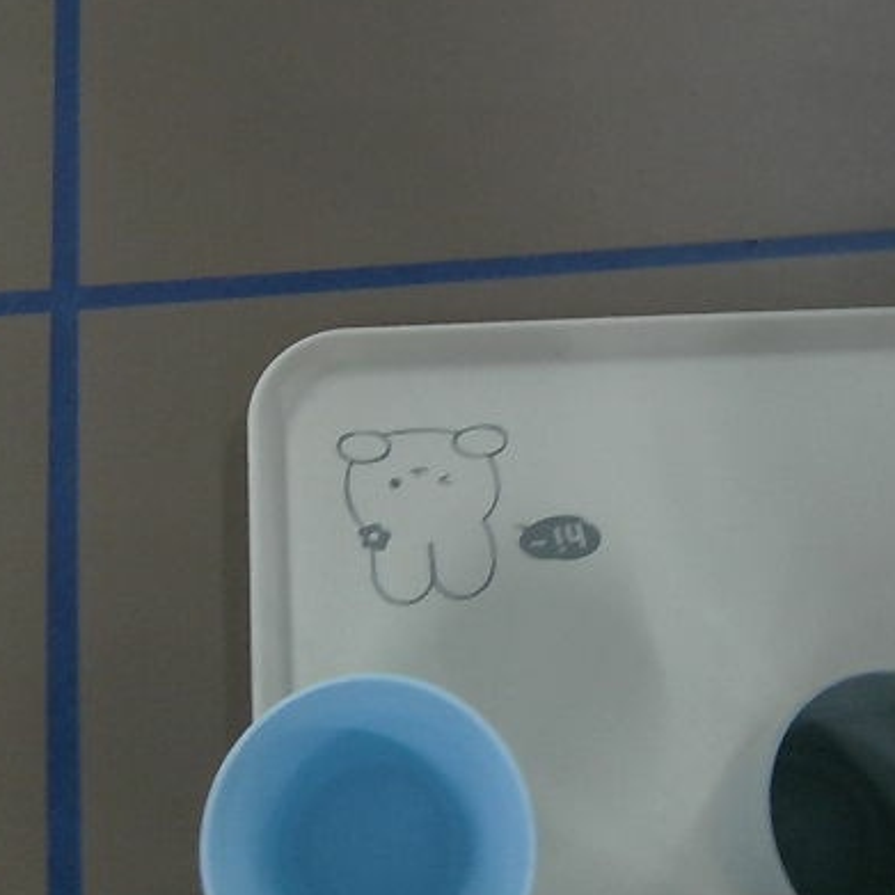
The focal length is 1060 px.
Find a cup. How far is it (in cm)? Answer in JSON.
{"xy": [369, 813], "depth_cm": 32.2}
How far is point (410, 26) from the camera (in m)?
0.457
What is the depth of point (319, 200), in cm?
41.7
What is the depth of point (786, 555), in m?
0.373
